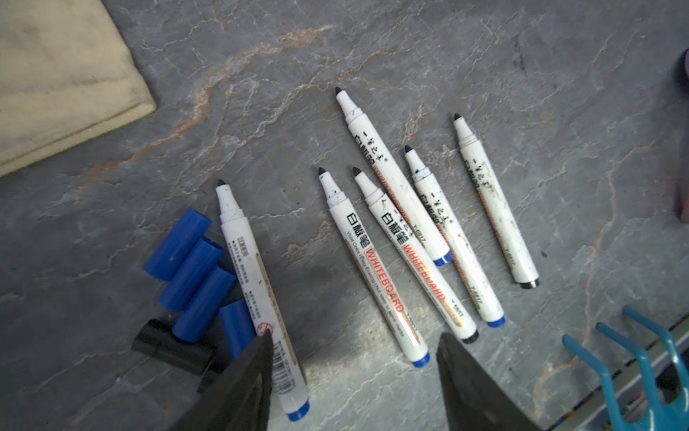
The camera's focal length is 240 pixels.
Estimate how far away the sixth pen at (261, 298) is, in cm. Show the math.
True span ≈ 1.4 cm
Edges: (246, 304), (273, 295)
Span in pixels = √((273 - 246)² + (304 - 295)²) = 28 px
Depth = focal length × true span / span in pixels = 240 × 1.4 / 28 = 12.0 cm
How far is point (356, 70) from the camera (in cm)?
16.7
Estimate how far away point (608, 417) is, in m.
0.182
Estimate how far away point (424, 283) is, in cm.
15.1
